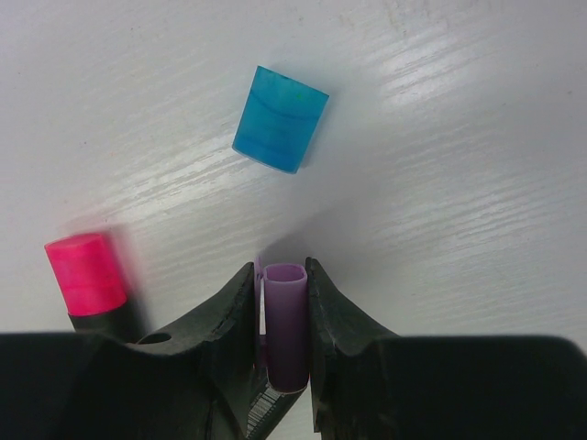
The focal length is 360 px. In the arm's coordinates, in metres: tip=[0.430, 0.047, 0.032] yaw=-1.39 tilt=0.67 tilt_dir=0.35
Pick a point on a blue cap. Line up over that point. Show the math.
Blue cap: at (284, 109)
Spot straight below the gripper: (282, 269)
Error right in the image: about 0.005 m
Error up in the image: about 0.061 m
Image right, in the arm's axes = (cos(yaw), sin(yaw)) = (cos(-1.39), sin(-1.39)) = (0.180, -0.984)
Image up, in the arm's axes = (-sin(yaw), cos(yaw)) = (0.984, 0.180)
Move = error right * image right + error up * image up = 0.005 * (0.180, -0.984) + 0.061 * (0.984, 0.180) = (0.061, 0.006) m
New position = tip + move = (0.430, 0.047) + (0.061, 0.006) = (0.491, 0.053) m
Length of the move = sqrt(0.061^2 + 0.006^2) = 0.061 m
Lined up already (within 0.02 m)? 0.061 >= 0.02, so no
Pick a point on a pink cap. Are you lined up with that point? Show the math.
Pink cap: at (83, 260)
Spot straight below the gripper: (282, 269)
Error right in the image: about -0.081 m
Error up in the image: about 0.005 m
Image right, in the arm's axes = (cos(yaw), sin(yaw)) = (cos(-1.39), sin(-1.39)) = (0.180, -0.984)
Image up, in the arm's axes = (-sin(yaw), cos(yaw)) = (0.984, 0.180)
Move = error right * image right + error up * image up = -0.081 * (0.180, -0.984) + 0.005 * (0.984, 0.180) = (-0.010, 0.081) m
New position = tip + move = (0.430, 0.047) + (-0.010, 0.081) = (0.420, 0.128) m
Length of the move = sqrt((-0.010)^2 + 0.081^2) = 0.082 m
Lined up (within 0.02 m)? 0.082 >= 0.02, so no
